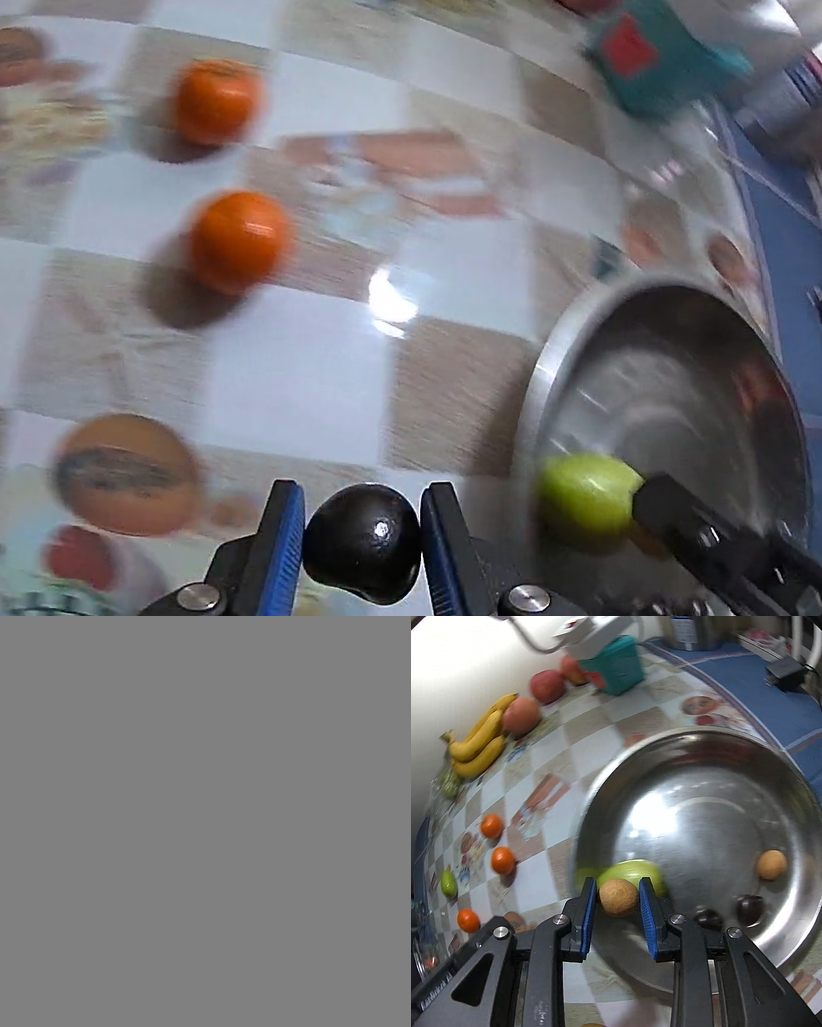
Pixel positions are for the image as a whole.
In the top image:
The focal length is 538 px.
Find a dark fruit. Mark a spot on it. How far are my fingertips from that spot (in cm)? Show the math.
Where the fingertips would meet: pixel (353, 493), depth: about 13.1 cm
Dark fruit: pixel (362, 558), depth: about 11.0 cm
Ahead = object depth - fingertip depth = 11.0 - 13.1 = -2.1 cm
Right of the fingertips: about 0.2 cm
Down from the fingertips: about 0.9 cm
Distance = sqrt(ahead^2 + right^2 + down^2) = sqrt((-2.1)^2 + 0.2^2 + 0.9^2) = 2.3 cm
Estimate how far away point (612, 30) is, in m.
0.290
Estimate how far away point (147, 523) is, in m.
0.161
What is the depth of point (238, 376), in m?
0.184
